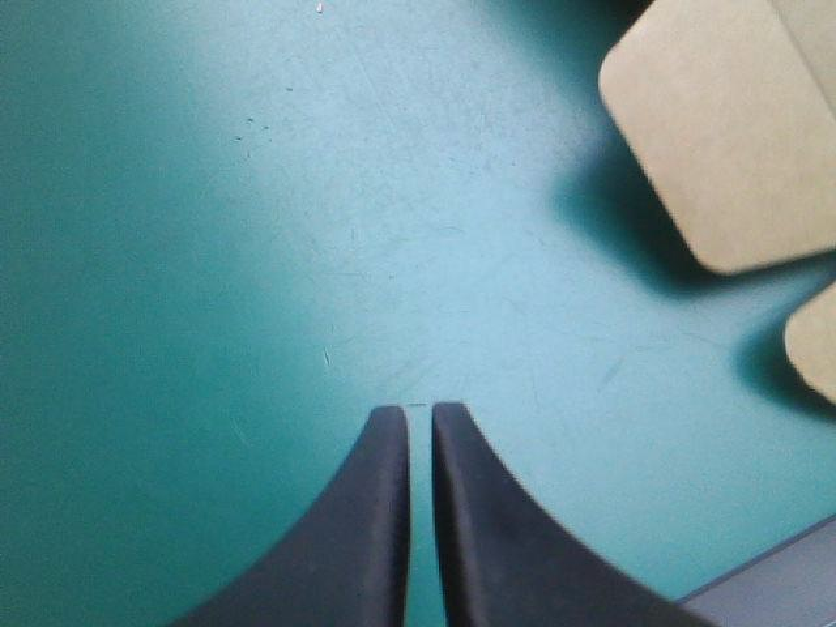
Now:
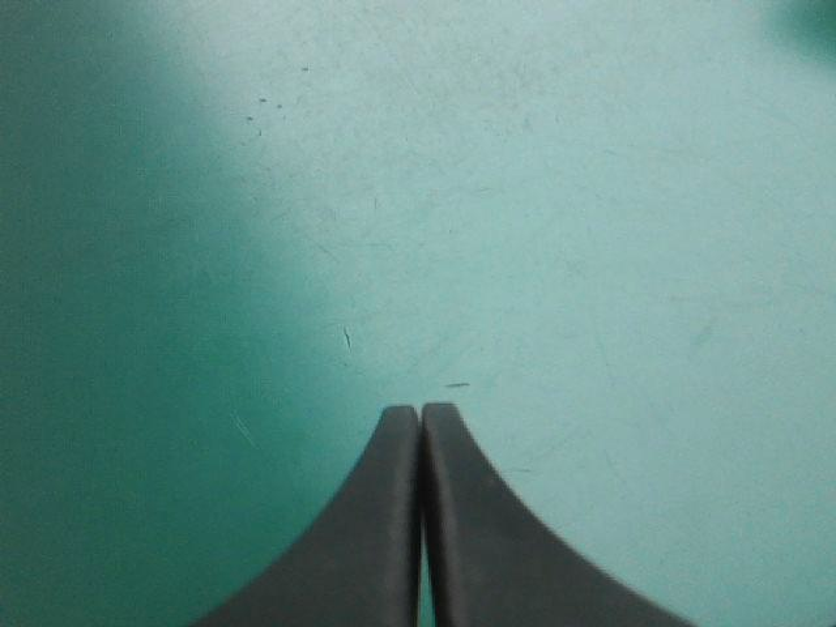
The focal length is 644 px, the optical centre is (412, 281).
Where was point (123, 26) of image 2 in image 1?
[110, 23]
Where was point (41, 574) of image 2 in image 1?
[77, 548]
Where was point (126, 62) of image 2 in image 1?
[115, 64]
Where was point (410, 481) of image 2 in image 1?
on the gripper
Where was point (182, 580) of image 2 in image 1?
[194, 555]
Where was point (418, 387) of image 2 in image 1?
[384, 405]
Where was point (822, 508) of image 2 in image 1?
[680, 515]
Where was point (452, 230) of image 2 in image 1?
[418, 265]
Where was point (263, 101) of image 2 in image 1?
[250, 120]
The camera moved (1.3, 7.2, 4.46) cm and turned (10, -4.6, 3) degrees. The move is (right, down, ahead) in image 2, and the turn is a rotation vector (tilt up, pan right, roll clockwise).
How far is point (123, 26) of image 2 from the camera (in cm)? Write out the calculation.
In image 1: (110, 23)
Lens distortion: small
With the camera's turn undone = (110, 23) rotated by (-10, 4.6, -3) degrees = (175, 165)
Shift in y = 165 − 26 = 139 px
Pixels from centre = 165 − 281 = -116 px
Depth = (focal length × move down − pixels from centre × move ahead) ÷ shift = (644 × 7.2 − (-116) × 4.46) ÷ 139 = (4636.8 − (-517.36)) ÷ 139 = 5154.16 ÷ 139 = 37.1 cm
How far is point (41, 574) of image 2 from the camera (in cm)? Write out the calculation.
In image 1: (77, 548)
Lens distortion: small
With the camera's turn undone = (77, 548) rotated by (-10, 4.6, -3) degrees = (130, 695)
Shift in y = 695 − 574 = 121 px
Pixels from centre = 695 − 281 = 414 px
Depth = (focal length × move down − pixels from centre × move ahead) ÷ shift = (644 × 7.2 − 414 × 4.46) ÷ 121 = (4636.8 − 1846.44) ÷ 121 = 2790.36 ÷ 121 = 23.1 cm
